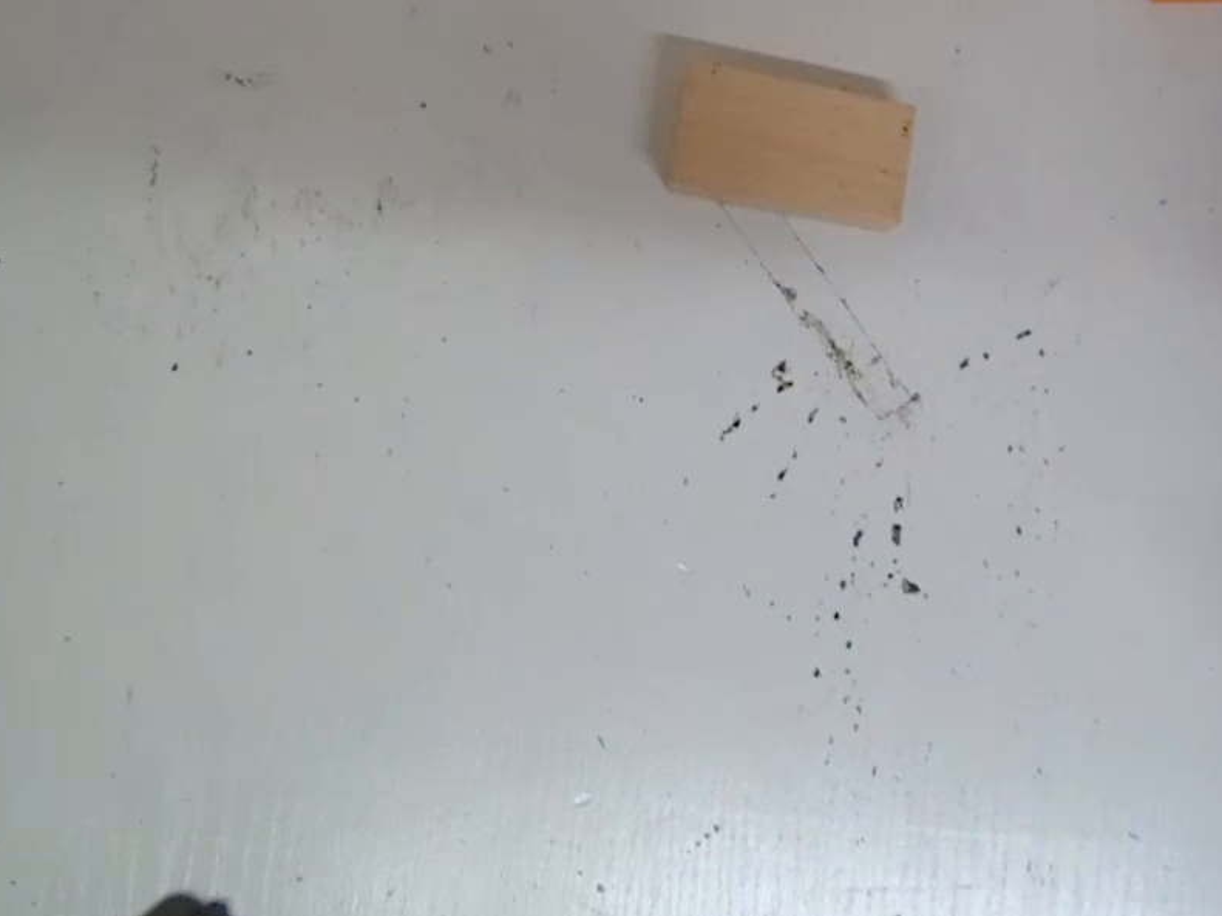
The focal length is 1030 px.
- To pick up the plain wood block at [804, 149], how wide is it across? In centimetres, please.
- Roughly 3.1 cm.
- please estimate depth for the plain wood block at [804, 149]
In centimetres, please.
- That's 25.6 cm.
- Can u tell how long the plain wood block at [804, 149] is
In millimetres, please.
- My estimate is 58 mm.
